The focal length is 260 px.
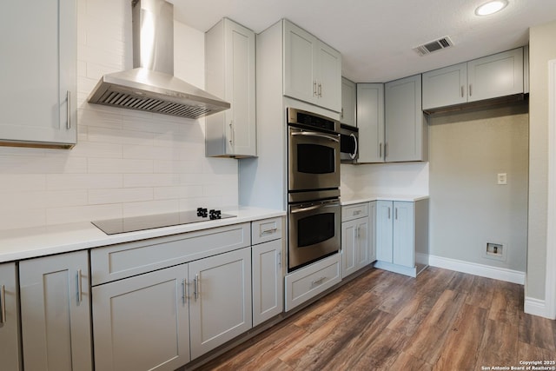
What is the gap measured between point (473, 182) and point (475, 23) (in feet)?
5.98

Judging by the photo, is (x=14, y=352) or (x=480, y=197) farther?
(x=480, y=197)

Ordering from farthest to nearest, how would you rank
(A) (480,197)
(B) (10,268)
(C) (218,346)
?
(A) (480,197) → (C) (218,346) → (B) (10,268)

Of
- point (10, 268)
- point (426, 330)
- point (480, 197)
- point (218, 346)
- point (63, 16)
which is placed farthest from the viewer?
point (480, 197)

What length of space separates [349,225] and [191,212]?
170 centimetres

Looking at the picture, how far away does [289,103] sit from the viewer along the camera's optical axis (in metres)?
2.18

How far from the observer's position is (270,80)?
86.8 inches

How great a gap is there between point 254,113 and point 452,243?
9.86 ft

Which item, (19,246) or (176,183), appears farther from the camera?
(176,183)

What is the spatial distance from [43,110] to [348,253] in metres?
2.73

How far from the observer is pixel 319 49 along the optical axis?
2.44 m

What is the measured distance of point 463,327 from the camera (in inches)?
80.0

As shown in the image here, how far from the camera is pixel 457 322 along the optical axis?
83.0 inches

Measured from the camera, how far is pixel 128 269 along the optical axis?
1.29 m

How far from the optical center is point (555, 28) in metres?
2.09

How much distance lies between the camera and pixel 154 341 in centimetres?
139

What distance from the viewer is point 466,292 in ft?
8.73

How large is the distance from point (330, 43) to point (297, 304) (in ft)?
8.02

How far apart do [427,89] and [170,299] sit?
3.47 m

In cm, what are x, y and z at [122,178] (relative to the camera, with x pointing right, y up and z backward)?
(-109, 5, -182)

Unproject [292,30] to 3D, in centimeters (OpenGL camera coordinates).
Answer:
(12, 130, -217)

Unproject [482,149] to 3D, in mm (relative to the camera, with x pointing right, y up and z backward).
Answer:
(2446, 426, -3090)
